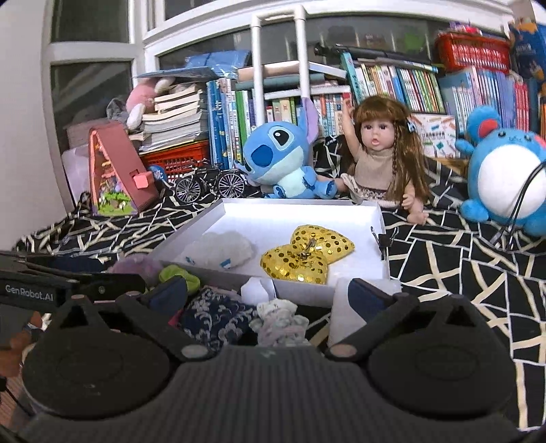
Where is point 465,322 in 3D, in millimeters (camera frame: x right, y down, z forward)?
(65, 35, 60)

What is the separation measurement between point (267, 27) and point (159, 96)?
1.384 ft

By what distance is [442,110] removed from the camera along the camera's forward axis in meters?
0.473

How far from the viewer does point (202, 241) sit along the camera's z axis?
348 mm

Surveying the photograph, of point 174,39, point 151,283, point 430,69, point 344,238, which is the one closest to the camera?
point 151,283

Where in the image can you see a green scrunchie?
(178,271)

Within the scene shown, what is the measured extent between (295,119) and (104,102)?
66.5 centimetres

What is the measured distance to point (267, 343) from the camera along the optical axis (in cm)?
16.7

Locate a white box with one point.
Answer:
(377, 218)

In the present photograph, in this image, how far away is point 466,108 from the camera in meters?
0.410

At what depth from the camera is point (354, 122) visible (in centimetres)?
43.8

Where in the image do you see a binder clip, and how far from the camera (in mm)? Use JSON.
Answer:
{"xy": [382, 238], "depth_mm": 297}

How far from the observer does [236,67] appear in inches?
26.81

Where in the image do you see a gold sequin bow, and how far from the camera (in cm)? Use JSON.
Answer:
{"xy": [307, 254], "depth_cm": 29.0}

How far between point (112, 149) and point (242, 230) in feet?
1.360

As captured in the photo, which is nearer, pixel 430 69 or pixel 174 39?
pixel 430 69

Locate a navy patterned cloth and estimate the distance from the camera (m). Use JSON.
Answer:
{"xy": [215, 320], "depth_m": 0.210}

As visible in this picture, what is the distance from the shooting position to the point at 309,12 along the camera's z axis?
1.880 feet

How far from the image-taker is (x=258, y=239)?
39.3cm

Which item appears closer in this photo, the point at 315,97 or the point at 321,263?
the point at 321,263

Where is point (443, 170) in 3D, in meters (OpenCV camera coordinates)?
(0.374, -0.100, 0.448)

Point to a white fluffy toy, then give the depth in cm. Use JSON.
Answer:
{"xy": [225, 248], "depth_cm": 31.6}

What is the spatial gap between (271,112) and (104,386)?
2.018 ft
